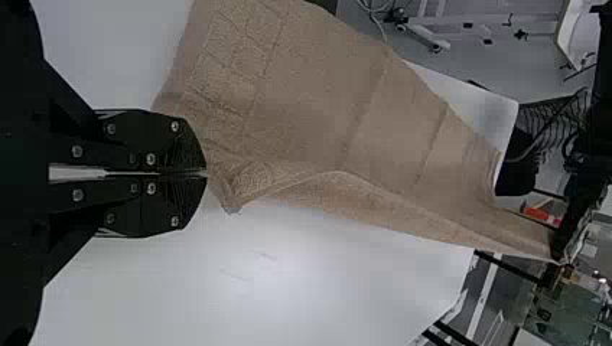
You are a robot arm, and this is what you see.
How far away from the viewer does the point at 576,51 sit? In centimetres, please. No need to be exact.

About 123 cm

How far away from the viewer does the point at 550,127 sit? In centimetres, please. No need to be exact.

About 177 cm

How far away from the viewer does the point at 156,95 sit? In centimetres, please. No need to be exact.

About 24 cm

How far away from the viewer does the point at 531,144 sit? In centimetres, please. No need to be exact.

About 180 cm

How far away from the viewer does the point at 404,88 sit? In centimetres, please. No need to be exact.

About 45 cm

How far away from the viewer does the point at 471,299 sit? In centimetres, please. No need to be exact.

About 469 cm

